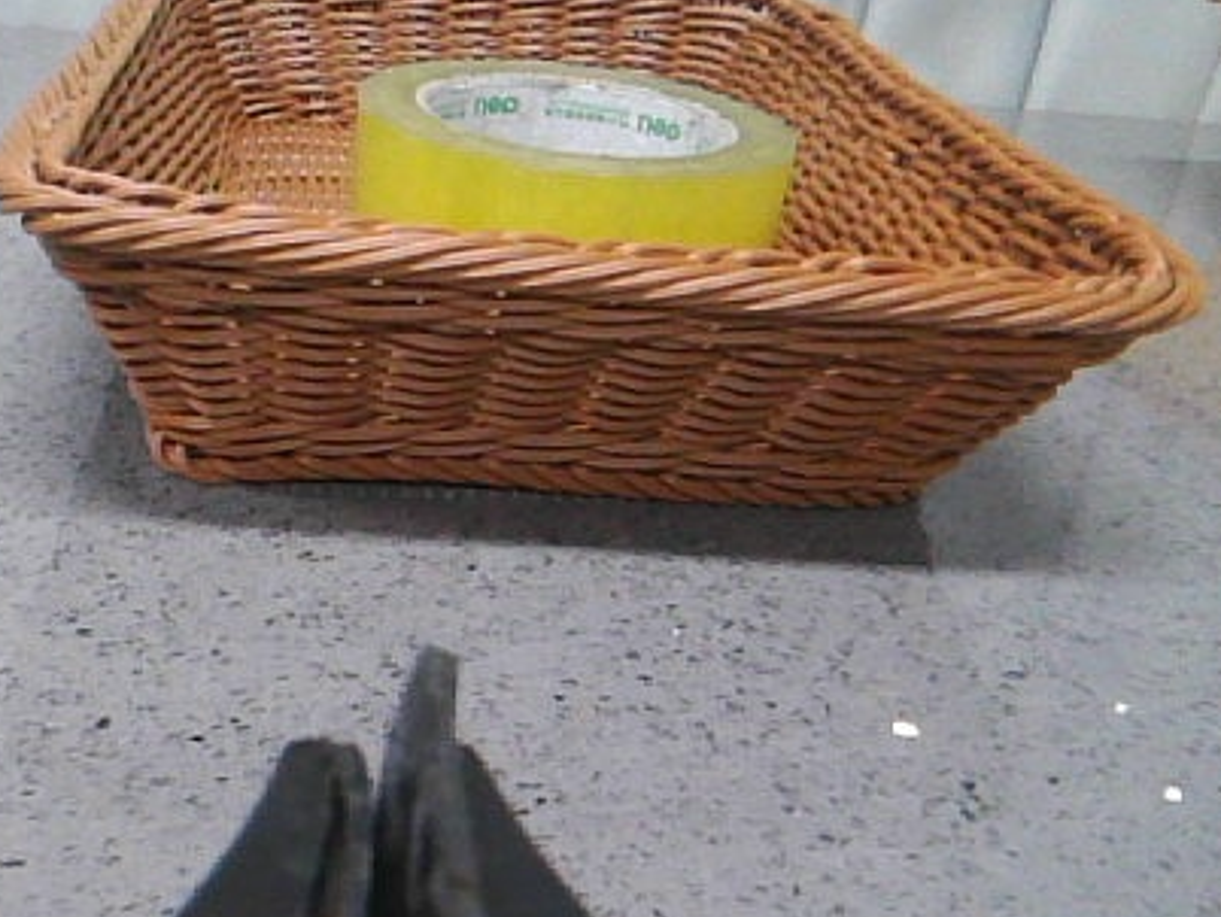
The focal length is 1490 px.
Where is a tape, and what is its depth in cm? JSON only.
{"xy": [612, 183], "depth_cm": 32.7}
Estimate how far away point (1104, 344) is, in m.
0.28
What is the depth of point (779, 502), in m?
0.33
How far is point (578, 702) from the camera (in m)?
0.26
